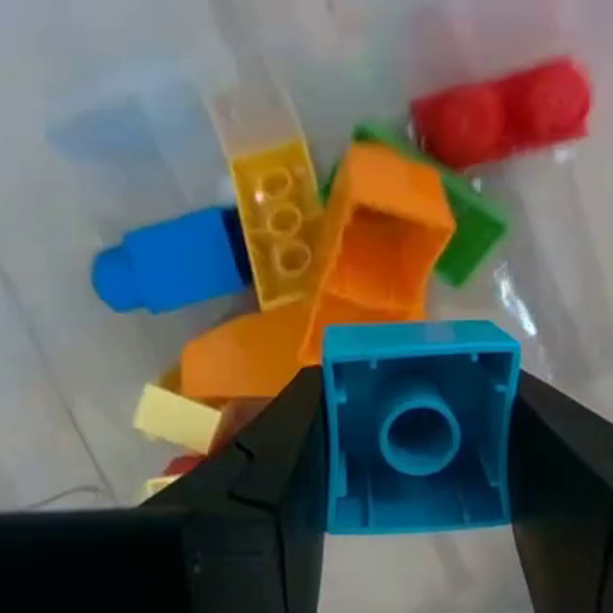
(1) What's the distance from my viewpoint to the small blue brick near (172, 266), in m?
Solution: About 0.206 m
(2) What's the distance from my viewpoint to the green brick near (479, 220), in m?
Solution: About 0.198 m
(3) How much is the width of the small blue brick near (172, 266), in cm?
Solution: About 3.2 cm
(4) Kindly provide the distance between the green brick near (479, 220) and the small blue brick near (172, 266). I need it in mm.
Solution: About 113 mm
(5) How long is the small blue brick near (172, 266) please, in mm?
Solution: About 58 mm
